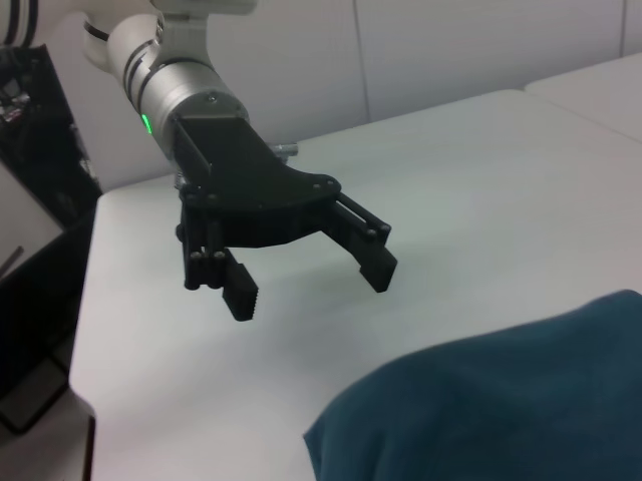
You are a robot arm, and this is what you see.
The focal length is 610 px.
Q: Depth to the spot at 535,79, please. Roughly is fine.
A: 94 cm.
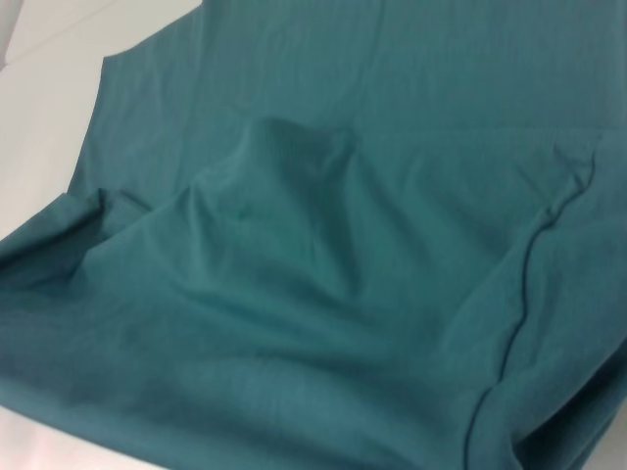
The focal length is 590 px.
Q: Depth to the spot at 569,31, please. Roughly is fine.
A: 30 cm.
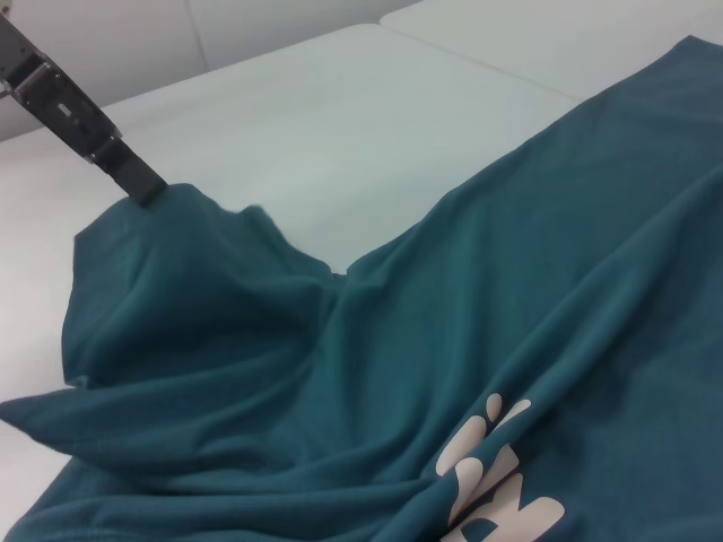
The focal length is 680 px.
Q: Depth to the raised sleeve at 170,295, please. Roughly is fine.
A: 35 cm.
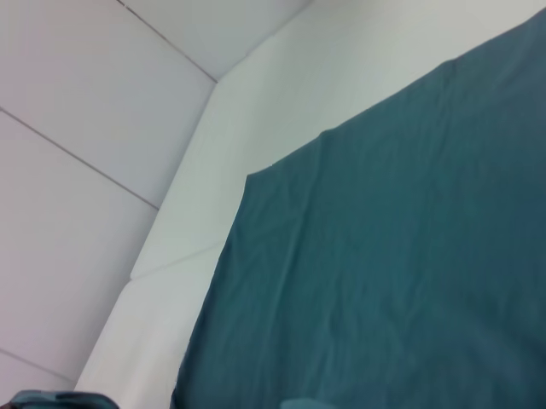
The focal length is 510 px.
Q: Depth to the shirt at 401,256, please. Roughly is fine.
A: 47 cm.
